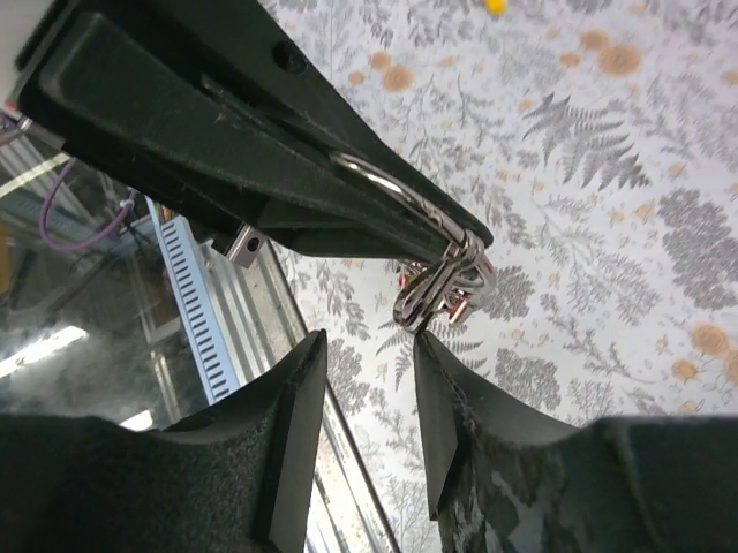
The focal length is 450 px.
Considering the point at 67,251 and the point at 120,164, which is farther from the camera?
the point at 67,251

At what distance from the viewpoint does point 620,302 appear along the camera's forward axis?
1.481ft

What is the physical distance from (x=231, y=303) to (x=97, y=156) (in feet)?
1.393

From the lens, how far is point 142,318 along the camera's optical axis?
0.550 meters

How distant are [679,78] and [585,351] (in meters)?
0.336

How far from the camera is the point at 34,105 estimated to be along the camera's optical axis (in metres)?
0.106

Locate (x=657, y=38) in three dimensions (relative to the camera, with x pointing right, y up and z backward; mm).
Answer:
(336, 287, -526)

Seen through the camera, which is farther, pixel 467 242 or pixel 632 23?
pixel 632 23

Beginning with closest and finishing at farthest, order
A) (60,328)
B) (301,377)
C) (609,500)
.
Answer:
(609,500) < (301,377) < (60,328)

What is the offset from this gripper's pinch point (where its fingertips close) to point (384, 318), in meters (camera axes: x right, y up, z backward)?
(0.013, -0.021, -0.344)

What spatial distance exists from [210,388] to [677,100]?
617 mm

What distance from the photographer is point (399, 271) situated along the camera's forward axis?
1.648ft

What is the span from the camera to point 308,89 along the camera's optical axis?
0.415 ft

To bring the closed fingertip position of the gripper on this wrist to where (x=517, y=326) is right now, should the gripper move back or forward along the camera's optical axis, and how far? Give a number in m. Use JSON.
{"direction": "forward", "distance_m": 0.315}

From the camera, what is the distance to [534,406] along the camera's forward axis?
1.444 ft

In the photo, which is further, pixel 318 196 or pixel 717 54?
pixel 717 54

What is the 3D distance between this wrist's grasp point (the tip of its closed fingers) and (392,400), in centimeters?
33.5

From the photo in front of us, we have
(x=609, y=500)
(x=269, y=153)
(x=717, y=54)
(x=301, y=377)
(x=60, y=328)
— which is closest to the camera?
(x=609, y=500)

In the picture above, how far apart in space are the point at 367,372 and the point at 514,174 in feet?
0.908

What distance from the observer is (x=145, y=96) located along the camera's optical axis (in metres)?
0.109

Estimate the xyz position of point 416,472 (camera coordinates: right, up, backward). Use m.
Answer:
(0.043, -0.188, -0.443)

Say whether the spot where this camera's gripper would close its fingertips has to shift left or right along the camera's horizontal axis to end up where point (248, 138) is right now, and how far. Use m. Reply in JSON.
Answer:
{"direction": "left", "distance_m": 0.033}

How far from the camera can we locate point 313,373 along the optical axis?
0.114 meters

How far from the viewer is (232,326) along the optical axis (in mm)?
524

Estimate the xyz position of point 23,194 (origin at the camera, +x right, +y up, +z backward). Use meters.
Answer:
(-0.505, 0.127, -0.645)

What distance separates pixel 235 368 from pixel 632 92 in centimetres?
55.2

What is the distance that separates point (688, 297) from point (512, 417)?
465 millimetres
